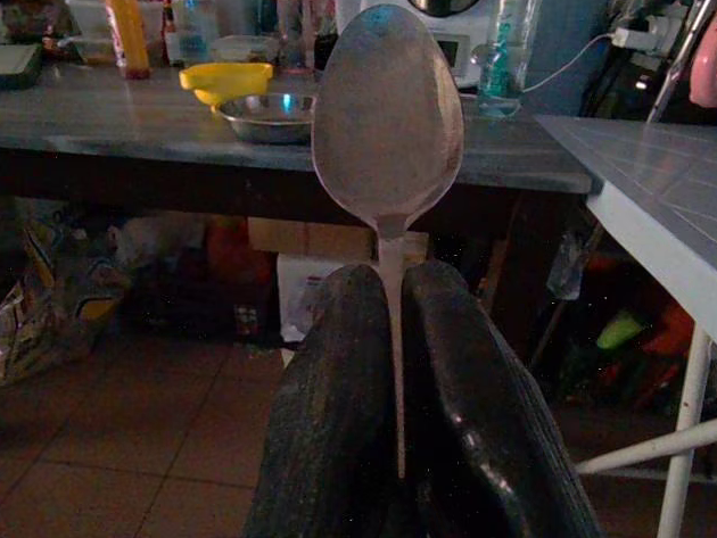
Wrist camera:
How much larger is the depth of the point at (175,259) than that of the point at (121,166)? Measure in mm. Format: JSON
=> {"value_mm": 679}
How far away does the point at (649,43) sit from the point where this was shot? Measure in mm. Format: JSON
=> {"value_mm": 761}
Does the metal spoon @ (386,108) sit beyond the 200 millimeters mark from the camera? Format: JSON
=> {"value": false}
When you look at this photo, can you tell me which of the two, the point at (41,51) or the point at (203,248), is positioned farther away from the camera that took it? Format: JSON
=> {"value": "point at (203,248)"}
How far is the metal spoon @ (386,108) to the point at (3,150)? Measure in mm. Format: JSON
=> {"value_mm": 594}
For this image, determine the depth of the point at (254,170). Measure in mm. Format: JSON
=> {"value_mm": 514}
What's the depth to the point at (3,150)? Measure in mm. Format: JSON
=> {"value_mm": 530}
